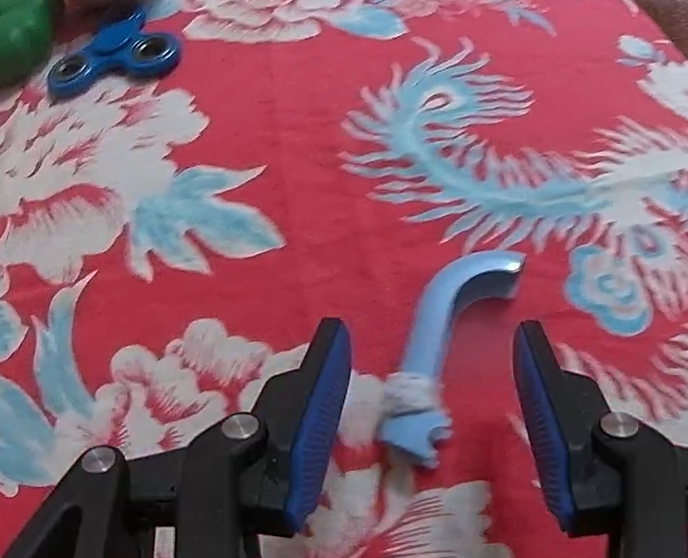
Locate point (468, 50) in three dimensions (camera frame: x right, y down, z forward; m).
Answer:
(0.059, -0.111, 0.218)

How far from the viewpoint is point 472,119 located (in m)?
0.20

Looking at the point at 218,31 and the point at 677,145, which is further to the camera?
the point at 218,31

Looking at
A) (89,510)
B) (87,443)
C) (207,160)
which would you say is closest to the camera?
(89,510)

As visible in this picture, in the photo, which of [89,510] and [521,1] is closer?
[89,510]

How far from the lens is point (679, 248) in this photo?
0.551 ft

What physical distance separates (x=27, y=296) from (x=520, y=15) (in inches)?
10.91

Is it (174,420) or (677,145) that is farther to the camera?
(677,145)

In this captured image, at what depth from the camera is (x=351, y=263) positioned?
6.61 inches

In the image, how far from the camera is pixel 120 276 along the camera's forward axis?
0.17m

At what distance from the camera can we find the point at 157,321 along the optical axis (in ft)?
0.52

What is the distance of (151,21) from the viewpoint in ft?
0.75

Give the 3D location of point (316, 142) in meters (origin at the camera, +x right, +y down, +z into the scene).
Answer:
(-0.011, -0.053, 0.191)

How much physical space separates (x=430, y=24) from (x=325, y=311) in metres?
0.16

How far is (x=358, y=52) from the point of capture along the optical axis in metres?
0.21

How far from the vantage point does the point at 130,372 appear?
151mm

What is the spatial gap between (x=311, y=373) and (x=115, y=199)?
0.12 metres

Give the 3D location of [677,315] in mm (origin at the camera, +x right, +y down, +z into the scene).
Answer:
(123, 18, 156)

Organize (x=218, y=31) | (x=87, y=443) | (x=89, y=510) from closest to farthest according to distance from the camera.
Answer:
(x=89, y=510), (x=87, y=443), (x=218, y=31)

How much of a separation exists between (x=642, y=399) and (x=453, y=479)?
2.76 inches

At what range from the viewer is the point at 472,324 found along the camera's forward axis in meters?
0.16

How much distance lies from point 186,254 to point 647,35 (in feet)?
0.93

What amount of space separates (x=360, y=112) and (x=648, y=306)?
13.8cm
